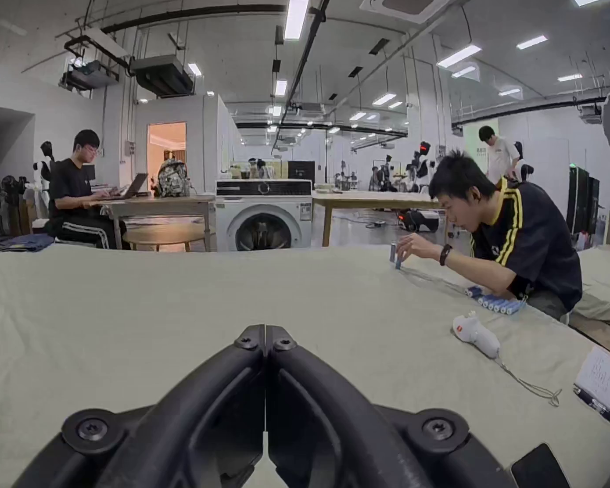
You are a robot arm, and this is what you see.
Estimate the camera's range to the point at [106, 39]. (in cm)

Somewhere near 218 cm.

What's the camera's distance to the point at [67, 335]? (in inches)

Roughly 13 in from the viewpoint.

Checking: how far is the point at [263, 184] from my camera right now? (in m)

Around 1.42 m.

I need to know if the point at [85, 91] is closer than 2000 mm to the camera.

no

